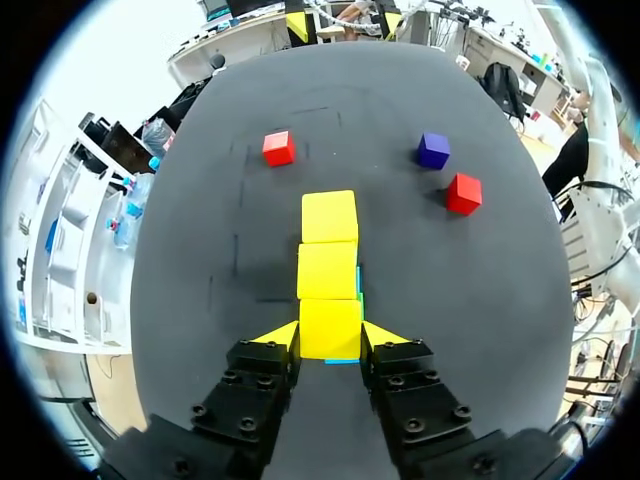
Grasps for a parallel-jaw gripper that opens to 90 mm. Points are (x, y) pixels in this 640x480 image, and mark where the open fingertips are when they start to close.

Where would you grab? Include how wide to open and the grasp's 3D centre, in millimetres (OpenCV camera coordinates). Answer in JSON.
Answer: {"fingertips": [[410, 151], [450, 160]], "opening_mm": 54, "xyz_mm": [124, -109, 220]}

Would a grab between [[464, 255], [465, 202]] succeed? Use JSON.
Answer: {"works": false, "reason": "finger_hits_object"}

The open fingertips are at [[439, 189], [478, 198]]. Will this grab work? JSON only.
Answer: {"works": true}

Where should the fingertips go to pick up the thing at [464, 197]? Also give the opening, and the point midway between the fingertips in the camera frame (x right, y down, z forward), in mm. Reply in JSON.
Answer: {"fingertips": [[431, 184], [486, 210]], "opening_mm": 75, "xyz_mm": [147, -52, 200]}

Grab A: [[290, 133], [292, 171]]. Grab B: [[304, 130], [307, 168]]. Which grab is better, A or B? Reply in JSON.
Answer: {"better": "A", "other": "misses"}

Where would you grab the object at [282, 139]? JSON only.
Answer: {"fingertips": [[262, 157], [302, 150]]}

